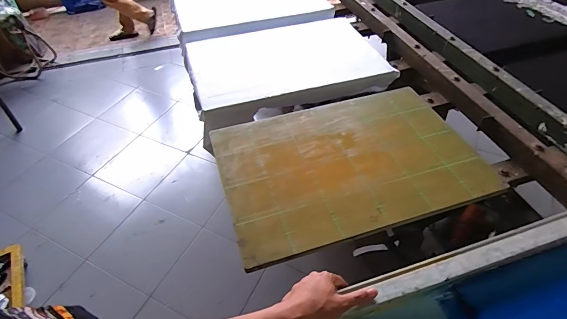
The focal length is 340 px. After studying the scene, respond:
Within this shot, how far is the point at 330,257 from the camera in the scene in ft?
4.72

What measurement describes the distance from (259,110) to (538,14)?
1.25 m

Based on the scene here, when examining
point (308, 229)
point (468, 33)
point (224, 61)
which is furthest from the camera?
point (468, 33)

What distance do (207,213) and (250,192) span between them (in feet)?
4.48

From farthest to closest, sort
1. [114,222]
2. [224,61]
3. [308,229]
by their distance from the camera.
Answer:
1. [114,222]
2. [224,61]
3. [308,229]

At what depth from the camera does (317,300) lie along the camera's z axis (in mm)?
521

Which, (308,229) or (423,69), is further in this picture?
(423,69)

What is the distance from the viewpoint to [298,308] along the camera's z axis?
0.51 m

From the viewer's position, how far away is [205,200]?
208.0 centimetres

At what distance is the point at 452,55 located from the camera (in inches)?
44.60

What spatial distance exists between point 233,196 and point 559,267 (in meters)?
0.62

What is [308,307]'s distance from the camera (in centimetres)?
51.3

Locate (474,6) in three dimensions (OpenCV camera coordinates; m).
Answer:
(0.834, -0.665, 1.484)

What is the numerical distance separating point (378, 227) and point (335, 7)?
113.1 centimetres

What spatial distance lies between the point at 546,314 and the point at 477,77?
745 millimetres

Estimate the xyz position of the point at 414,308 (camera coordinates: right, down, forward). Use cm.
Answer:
(21.5, 24.3, 55.7)

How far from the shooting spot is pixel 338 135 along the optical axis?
2.904 feet

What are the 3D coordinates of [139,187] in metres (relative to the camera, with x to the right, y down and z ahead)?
(-0.903, 0.176, 2.131)

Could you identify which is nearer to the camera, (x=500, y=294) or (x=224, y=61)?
(x=500, y=294)

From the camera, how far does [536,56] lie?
119.9 cm

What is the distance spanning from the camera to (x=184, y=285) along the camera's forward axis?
5.483 feet

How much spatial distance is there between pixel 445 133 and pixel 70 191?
2.23 metres

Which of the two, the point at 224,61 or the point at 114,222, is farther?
the point at 114,222
